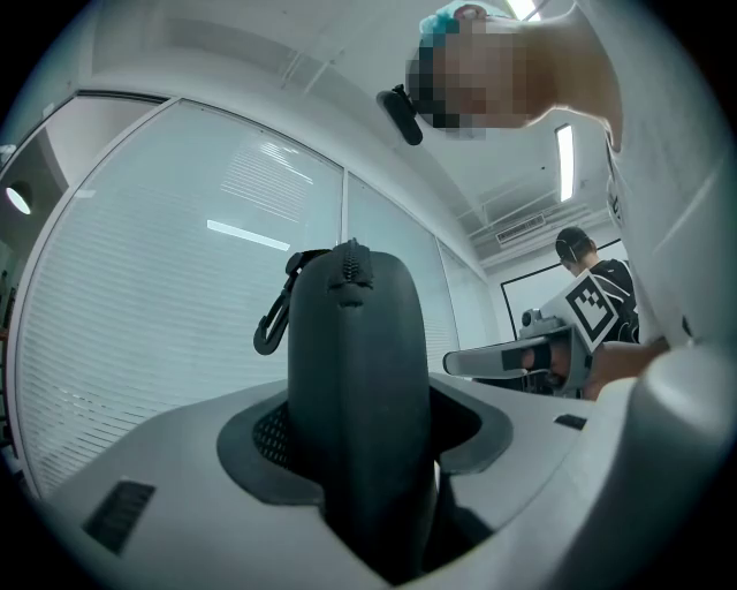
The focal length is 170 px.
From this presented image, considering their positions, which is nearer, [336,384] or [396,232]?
[336,384]

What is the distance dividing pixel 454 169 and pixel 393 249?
6.126 feet

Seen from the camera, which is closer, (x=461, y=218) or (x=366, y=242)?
(x=366, y=242)

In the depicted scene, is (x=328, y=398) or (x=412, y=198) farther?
(x=412, y=198)

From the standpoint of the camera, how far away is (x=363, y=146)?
126.6cm

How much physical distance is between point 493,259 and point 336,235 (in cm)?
337.3

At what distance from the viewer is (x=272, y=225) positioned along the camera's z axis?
0.562 metres

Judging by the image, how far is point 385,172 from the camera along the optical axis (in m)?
1.355

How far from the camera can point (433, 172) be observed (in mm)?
1958

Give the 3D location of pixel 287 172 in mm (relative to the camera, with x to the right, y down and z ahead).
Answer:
(-382, -564, 672)

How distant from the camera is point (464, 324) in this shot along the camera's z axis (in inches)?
61.16

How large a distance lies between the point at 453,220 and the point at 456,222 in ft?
0.715

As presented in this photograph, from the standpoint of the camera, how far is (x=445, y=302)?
135.7cm

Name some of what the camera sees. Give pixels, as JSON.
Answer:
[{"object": "small black clip", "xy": [273, 323]}]

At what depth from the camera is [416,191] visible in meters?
1.715

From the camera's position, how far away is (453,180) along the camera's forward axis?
203.5 cm

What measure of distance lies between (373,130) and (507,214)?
8.376 feet

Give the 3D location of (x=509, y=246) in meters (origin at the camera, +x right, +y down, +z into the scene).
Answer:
(2.572, -0.859, 2.622)
